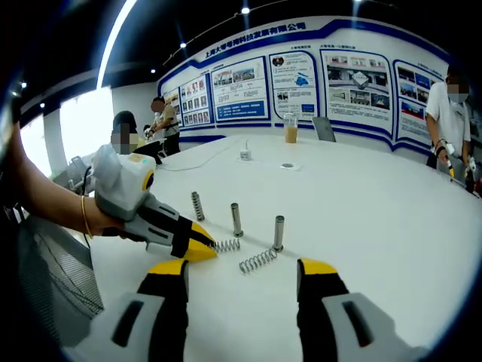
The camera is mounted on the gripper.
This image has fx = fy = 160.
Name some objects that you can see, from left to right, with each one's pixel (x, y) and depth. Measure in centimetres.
laptop: [154, 149], 67.1 cm
metal pin: [238, 232], 24.7 cm
white power adapter: [245, 155], 58.6 cm
metal pin: [278, 245], 20.9 cm
laptop: [322, 126], 108.1 cm

